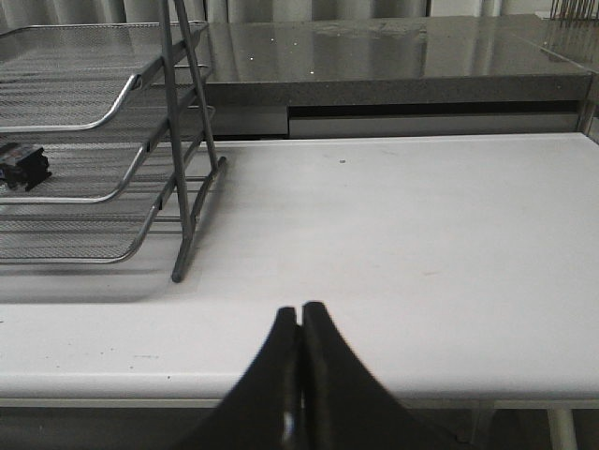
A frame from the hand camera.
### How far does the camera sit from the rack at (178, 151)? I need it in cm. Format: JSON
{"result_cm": 46.7}

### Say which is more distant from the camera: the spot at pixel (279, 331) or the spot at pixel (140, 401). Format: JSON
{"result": "spot at pixel (140, 401)"}

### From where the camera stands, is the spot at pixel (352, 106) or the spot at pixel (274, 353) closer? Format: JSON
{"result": "spot at pixel (274, 353)"}

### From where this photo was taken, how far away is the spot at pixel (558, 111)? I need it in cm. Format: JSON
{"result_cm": 71.7}

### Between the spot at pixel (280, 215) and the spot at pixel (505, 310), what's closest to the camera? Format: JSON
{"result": "spot at pixel (505, 310)"}

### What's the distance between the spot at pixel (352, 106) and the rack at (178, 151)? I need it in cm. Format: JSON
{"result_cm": 34.8}

